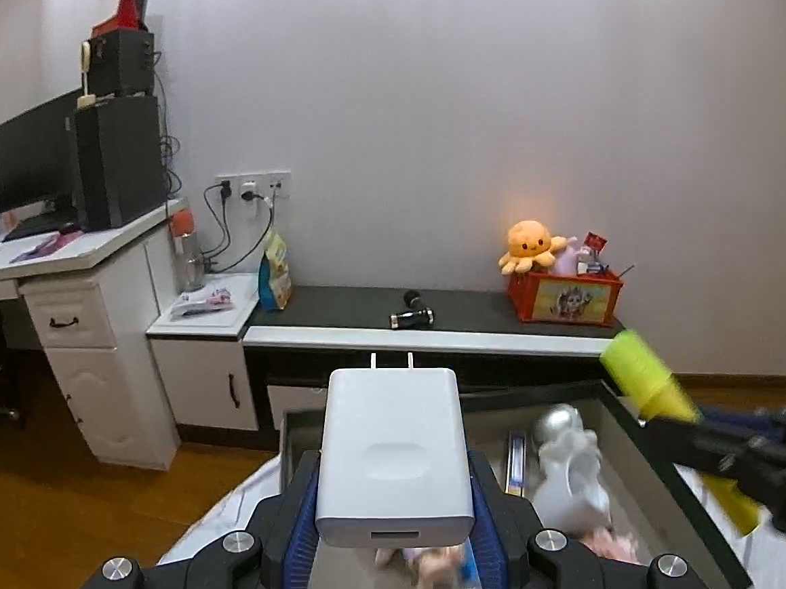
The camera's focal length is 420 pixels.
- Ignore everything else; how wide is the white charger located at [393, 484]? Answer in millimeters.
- 37 millimeters
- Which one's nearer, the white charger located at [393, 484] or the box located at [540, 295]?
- the white charger
